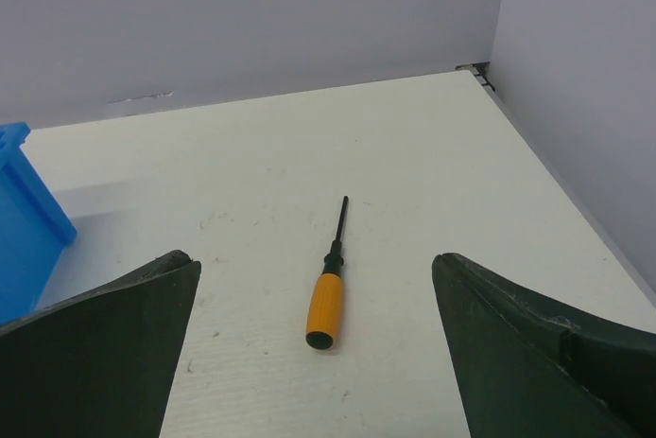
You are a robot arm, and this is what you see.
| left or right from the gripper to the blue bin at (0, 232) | Left |
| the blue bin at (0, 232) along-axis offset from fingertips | 10.5 centimetres |
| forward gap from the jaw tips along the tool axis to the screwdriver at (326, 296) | 5.9 centimetres |
